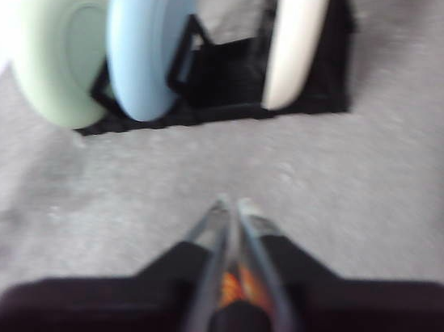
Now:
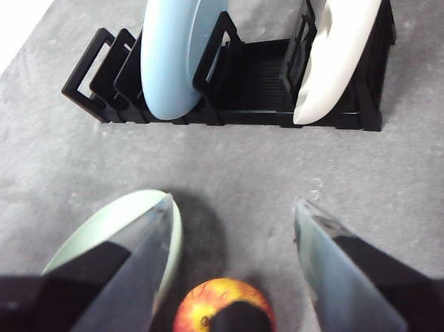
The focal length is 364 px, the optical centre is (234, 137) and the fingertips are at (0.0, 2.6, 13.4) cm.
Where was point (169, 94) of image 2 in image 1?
[140, 92]
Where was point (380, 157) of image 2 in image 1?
[345, 137]
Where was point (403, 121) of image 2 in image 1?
[365, 102]
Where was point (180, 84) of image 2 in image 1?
[152, 84]
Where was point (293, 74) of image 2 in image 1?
[261, 66]
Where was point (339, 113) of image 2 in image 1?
[307, 99]
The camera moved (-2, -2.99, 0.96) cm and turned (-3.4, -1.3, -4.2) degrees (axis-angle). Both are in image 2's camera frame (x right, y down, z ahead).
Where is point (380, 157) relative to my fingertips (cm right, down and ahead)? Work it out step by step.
Match in image 1: (345, 137)
Lens distortion: small
Corrected for the turn = (345, 137) rotated by (3.4, 1.3, 4.2) degrees = (355, 124)
Disparity in y = 124 - 157 = -33 px
Pixels from centre = 124 - 137 = -13 px
Depth = (focal length * move down - pixels from centre * move ahead) / disparity = (364 * (-2.99) - (-13) * 0.96) / (-33) = (-1088.36 - (-12.48)) / (-33) = -1075.88 / (-33) = 32.6 cm
Right of the camera = (x - centre x) * depth / focal length = (380 - 234) * 32.6 / 364 = 13.1 cm
Down from the camera = (y - centre y) * depth / focal length = (157 - 137) * 32.6 / 364 = 1.8 cm
Offset = (right, down, depth) - fingertips = (13.1, 1.8, 32.6) - (0.0, 2.6, 13.4) = (13.1, -0.8, 19.2) cm
Would the fingertips close on that exact spot? no
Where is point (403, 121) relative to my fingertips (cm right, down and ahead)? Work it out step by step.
Match in image 1: (365, 102)
Lens distortion: small
Corrected for the turn = (365, 102) rotated by (3.4, 1.3, 4.2) degrees = (378, 90)
Disparity in y = 90 - 121 = -31 px
Pixels from centre = 90 - 137 = -47 px
Depth = (focal length * move down - pixels from centre * move ahead) / disparity = (364 * (-2.99) - (-47) * 0.96) / (-31) = (-1088.36 - (-45.12)) / (-31) = -1043.24 / (-31) = 33.7 cm
Right of the camera = (x - centre x) * depth / focal length = (403 - 234) * 33.7 / 364 = 15.6 cm
Down from the camera = (y - centre y) * depth / focal length = (121 - 137) * 33.7 / 364 = -1.5 cm
Offset = (right, down, depth) - fingertips = (15.6, -1.5, 33.7) - (0.0, 2.6, 13.4) = (15.6, -4.1, 20.3) cm
Would the fingertips close on that exact spot? no
